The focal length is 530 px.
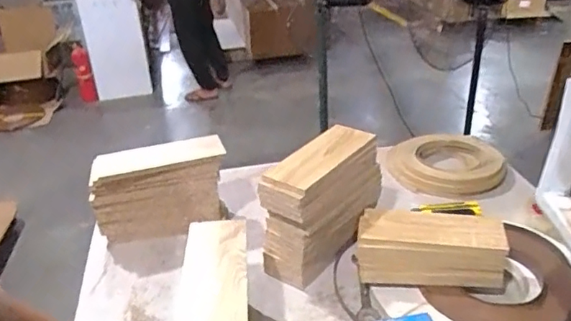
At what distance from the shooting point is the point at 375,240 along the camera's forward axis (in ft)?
2.938

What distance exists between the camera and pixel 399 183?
50.52 inches

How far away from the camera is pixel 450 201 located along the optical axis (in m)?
1.191

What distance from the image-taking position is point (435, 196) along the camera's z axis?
48.15 inches

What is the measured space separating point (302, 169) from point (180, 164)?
248 mm

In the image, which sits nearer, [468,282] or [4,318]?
[4,318]

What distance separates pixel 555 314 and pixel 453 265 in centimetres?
17.2

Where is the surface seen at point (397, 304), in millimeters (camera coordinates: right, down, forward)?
(193, 248, 908)

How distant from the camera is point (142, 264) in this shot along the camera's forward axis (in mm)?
1099

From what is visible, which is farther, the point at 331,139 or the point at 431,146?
the point at 431,146

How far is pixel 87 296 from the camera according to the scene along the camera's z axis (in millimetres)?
961

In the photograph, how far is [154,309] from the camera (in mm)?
943

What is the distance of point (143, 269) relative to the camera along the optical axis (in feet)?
3.607

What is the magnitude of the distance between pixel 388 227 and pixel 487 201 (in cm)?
37.1

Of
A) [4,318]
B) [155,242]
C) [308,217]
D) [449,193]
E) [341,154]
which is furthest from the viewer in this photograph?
[449,193]

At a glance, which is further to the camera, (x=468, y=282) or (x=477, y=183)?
(x=477, y=183)

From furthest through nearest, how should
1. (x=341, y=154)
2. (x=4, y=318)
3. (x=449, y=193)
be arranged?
(x=449, y=193) → (x=341, y=154) → (x=4, y=318)

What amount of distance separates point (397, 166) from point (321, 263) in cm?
37.9

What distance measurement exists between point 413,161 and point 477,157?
181 mm

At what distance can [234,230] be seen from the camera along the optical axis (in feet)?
2.732

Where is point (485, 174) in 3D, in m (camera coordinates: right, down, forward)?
(0.471, 0.033, 1.242)

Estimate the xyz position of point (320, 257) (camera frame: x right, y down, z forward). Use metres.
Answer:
(0.068, 0.190, 1.032)

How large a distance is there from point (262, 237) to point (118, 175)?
1.070 ft
